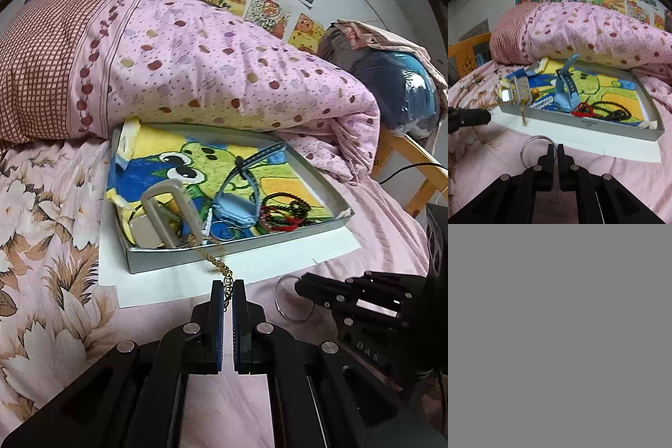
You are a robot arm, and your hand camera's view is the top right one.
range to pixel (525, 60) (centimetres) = 35.0
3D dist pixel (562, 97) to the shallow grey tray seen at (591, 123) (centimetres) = 8.1
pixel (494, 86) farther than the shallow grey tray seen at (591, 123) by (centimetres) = 13.8
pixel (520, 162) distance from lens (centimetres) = 12.9
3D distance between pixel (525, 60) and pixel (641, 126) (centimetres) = 39.8
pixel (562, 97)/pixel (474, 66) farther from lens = pixel (474, 66)
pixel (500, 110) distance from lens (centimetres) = 21.1
